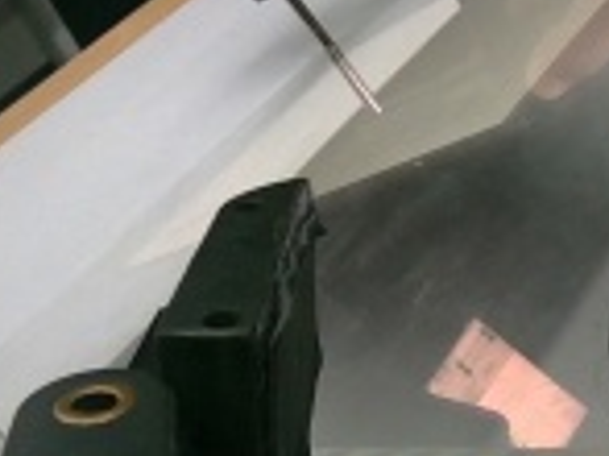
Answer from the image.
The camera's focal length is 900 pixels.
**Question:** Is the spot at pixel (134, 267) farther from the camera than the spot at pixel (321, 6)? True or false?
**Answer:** false

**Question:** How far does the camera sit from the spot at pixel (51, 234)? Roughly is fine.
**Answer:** about 40 centimetres

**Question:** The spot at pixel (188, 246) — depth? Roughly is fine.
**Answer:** about 35 centimetres

